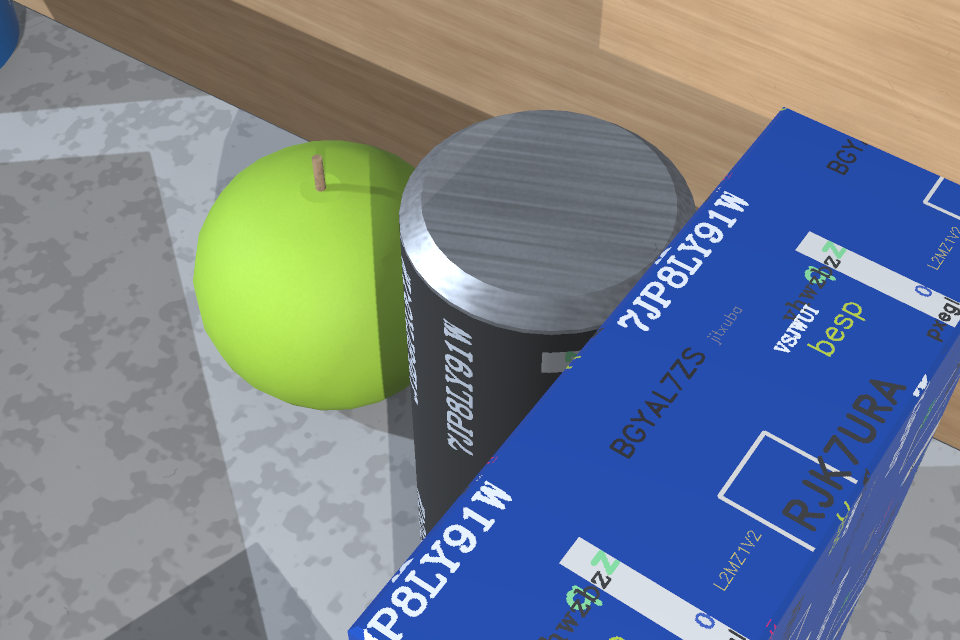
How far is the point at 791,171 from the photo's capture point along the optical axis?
0.18m

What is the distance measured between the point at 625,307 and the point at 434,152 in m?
0.10

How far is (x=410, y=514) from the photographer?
0.36 m

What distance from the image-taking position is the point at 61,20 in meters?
1.19

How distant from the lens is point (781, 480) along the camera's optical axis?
6.06 inches

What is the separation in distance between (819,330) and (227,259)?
0.663ft

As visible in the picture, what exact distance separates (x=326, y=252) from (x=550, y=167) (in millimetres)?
97

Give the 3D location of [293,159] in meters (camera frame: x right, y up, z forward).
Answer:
(-0.047, 0.040, 0.350)

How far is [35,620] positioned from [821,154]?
23.9 centimetres

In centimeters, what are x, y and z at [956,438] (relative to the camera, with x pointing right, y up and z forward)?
(31.2, -7.7, 91.4)

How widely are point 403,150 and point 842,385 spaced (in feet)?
2.93

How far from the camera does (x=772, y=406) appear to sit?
16.0cm

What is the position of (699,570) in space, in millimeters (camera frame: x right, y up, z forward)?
(23, -26, 147)

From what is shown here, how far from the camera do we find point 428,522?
0.31m

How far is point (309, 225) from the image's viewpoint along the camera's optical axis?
0.34 meters

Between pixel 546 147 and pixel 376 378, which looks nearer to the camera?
pixel 546 147

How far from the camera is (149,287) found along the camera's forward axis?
407mm

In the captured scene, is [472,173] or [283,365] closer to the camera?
[472,173]

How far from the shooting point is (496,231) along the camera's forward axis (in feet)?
0.79

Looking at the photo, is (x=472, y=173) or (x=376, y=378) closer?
(x=472, y=173)

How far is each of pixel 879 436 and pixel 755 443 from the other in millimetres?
14
